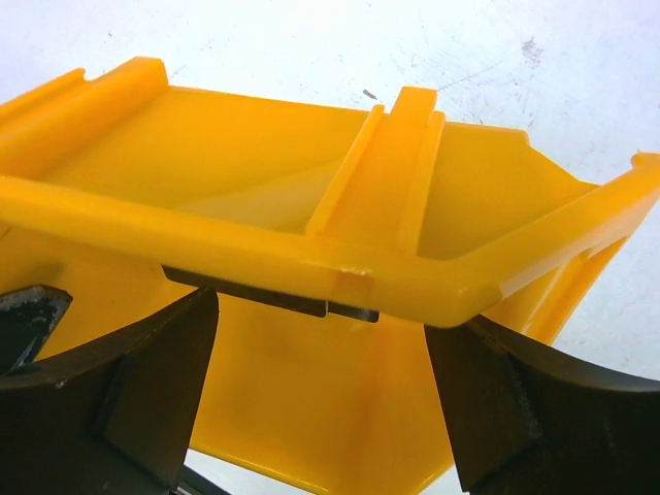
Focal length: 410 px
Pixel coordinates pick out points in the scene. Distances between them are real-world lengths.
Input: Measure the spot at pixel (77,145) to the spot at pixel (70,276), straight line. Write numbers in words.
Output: six centimetres
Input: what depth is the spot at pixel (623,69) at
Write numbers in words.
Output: thirty-one centimetres
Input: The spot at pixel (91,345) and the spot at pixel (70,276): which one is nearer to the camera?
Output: the spot at pixel (91,345)
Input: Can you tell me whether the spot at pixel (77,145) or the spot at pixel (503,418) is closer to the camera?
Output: the spot at pixel (503,418)
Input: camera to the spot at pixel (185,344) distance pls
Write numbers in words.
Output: eleven centimetres
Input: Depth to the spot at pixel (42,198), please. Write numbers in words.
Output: nine centimetres
